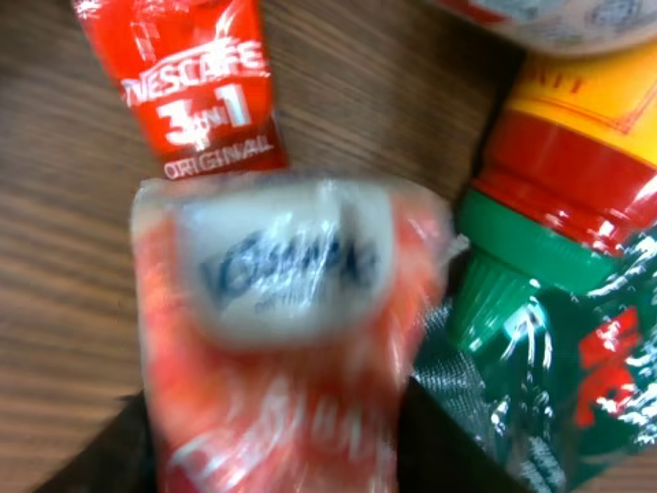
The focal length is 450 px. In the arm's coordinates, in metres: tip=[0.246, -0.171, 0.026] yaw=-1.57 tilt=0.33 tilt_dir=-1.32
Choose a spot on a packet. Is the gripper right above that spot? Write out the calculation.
Packet: pixel (178, 48)
Where the gripper would land: (249, 317)
Offset right in the image ≈ -0.016 m
Offset up in the image ≈ 0.071 m
Image right, in the arm's axes = (cos(yaw), sin(yaw)) = (cos(-1.57), sin(-1.57)) = (0.001, -1.000)
Image up, in the arm's axes = (-sin(yaw), cos(yaw)) = (1.000, 0.001)
Move = offset right * image right + offset up * image up = -0.016 * (0.001, -1.000) + 0.071 * (1.000, 0.001) = (0.071, 0.016) m
New position = tip + move = (0.246, -0.171) + (0.071, 0.016) = (0.317, -0.155) m
Length of the move = sqrt(0.071^2 + 0.016^2) = 0.073 m
Lined up (within 0.02 m)? 0.073 >= 0.02, so no
